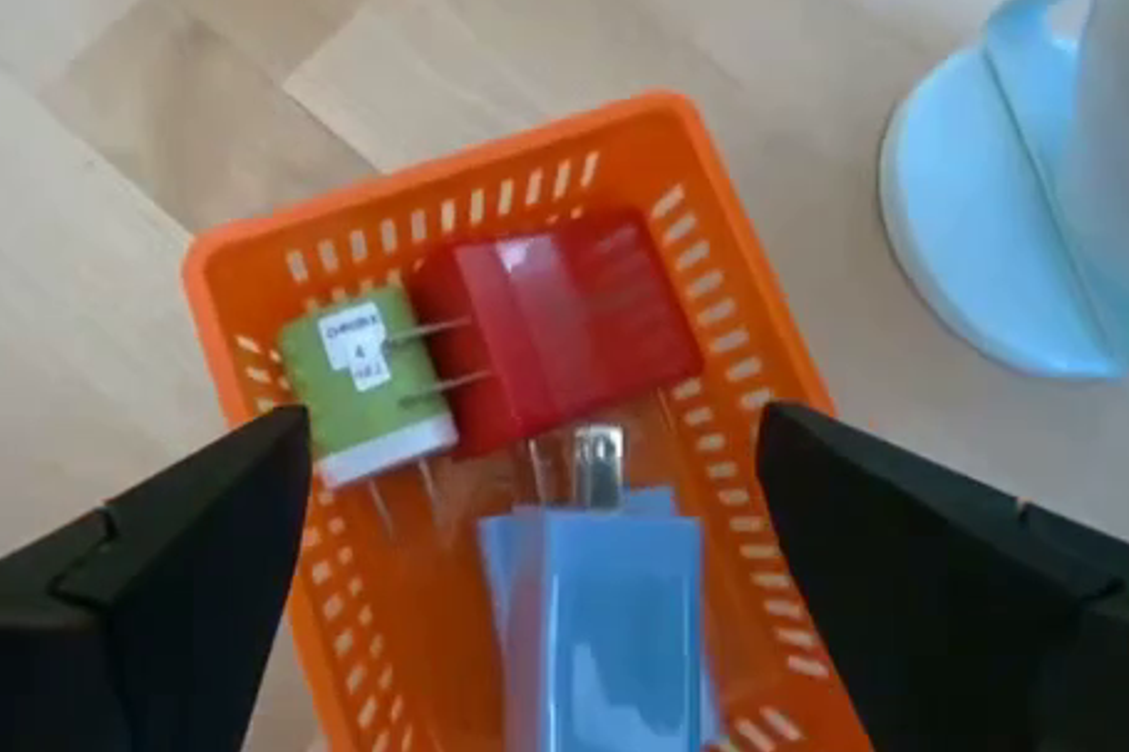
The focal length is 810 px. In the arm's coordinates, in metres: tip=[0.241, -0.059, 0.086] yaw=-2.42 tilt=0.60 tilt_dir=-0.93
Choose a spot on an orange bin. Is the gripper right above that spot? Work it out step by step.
Orange bin: pixel (390, 619)
Going straight down, the gripper lands at: (487, 470)
Offset right in the image ≈ -0.024 m
Offset up in the image ≈ -0.036 m
Image right, in the arm's axes = (cos(yaw), sin(yaw)) = (cos(-2.42), sin(-2.42)) = (-0.751, -0.661)
Image up, in the arm's axes = (-sin(yaw), cos(yaw)) = (0.661, -0.751)
Move = offset right * image right + offset up * image up = -0.024 * (-0.751, -0.661) + (-0.036) * (0.661, -0.751) = (-0.006, 0.043) m
Target = tip + move = (0.241, -0.059) + (-0.006, 0.043) = (0.235, -0.016) m
Length of the move = sqrt((-0.006)^2 + 0.043^2) = 0.043 m
Lined up (within 0.02 m)? 0.043 >= 0.02, so no
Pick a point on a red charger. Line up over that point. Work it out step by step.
Red charger: pixel (552, 304)
Going straight down, the gripper lands at: (487, 470)
Offset right in the image ≈ 0.011 m
Offset up in the image ≈ 0.035 m
Image right, in the arm's axes = (cos(yaw), sin(yaw)) = (cos(-2.42), sin(-2.42)) = (-0.751, -0.661)
Image up, in the arm's axes = (-sin(yaw), cos(yaw)) = (0.661, -0.751)
Move = offset right * image right + offset up * image up = 0.011 * (-0.751, -0.661) + 0.035 * (0.661, -0.751) = (0.015, -0.034) m
Target = tip + move = (0.241, -0.059) + (0.015, -0.034) = (0.256, -0.093) m
Length of the move = sqrt(0.015^2 + (-0.034)^2) = 0.037 m
Lined up before moving (within 0.02 m)? 0.037 >= 0.02, so no
